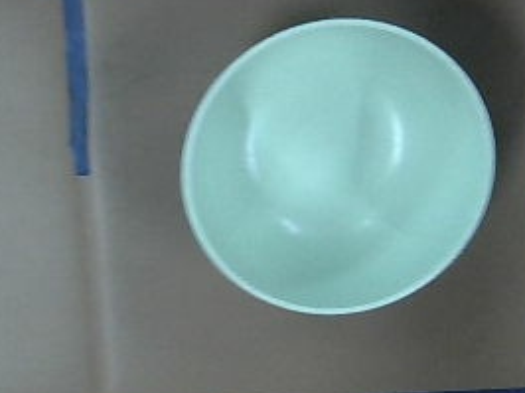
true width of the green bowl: 5 in.
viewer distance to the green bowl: 18 in.
